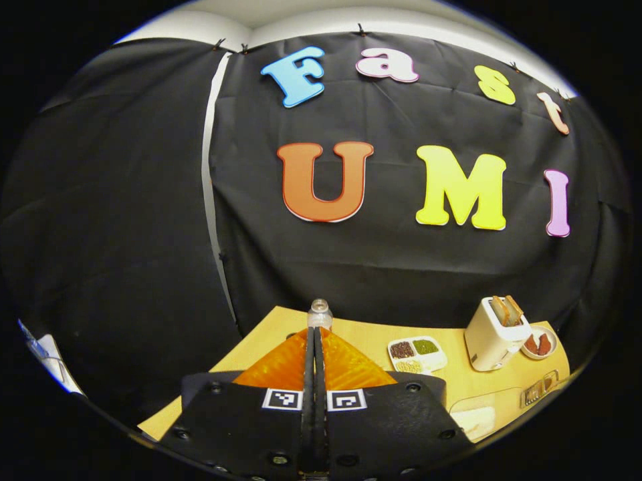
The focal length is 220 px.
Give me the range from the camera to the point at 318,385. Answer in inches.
2.8 inches.
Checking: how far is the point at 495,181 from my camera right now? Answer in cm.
53.0 centimeters.
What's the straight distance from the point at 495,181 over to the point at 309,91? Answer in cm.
75.7 centimeters.
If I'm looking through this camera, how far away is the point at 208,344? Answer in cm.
80.9 centimeters.
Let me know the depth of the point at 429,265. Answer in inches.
25.7 inches.
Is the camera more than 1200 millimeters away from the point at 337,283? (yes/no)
No.
